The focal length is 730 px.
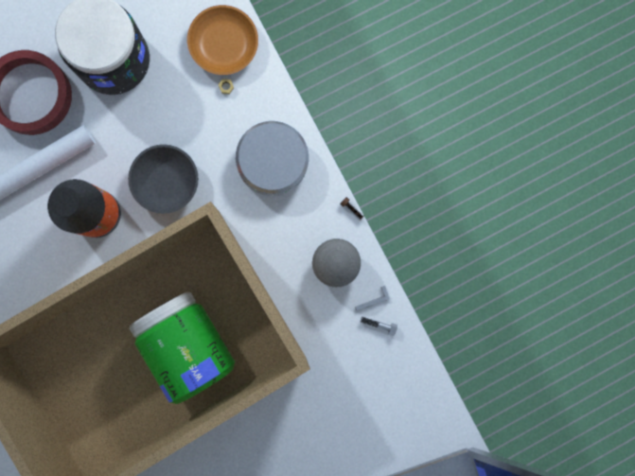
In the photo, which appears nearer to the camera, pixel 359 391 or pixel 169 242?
pixel 169 242

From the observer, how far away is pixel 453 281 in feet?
5.470

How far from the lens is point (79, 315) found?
852mm

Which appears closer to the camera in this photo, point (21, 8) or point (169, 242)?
point (169, 242)

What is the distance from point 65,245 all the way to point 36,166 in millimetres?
97

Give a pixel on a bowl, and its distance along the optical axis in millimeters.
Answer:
(222, 40), 878 millimeters

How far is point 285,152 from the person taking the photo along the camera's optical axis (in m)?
0.844

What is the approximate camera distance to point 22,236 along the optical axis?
85.6 centimetres

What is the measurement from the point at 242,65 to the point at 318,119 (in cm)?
81.2

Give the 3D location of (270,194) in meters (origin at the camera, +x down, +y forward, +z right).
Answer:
(-0.051, 0.853, -0.055)

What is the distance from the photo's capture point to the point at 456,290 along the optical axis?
166.7 centimetres

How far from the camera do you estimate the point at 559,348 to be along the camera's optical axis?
1.673m

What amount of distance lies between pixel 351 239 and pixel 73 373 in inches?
14.18

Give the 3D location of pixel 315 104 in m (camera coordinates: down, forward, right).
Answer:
(-0.305, 1.671, -0.004)

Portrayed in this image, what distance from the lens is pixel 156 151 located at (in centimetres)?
85.5

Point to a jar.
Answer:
(102, 45)

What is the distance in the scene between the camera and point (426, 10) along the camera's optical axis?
1.698 metres

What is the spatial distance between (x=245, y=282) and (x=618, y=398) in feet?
3.811
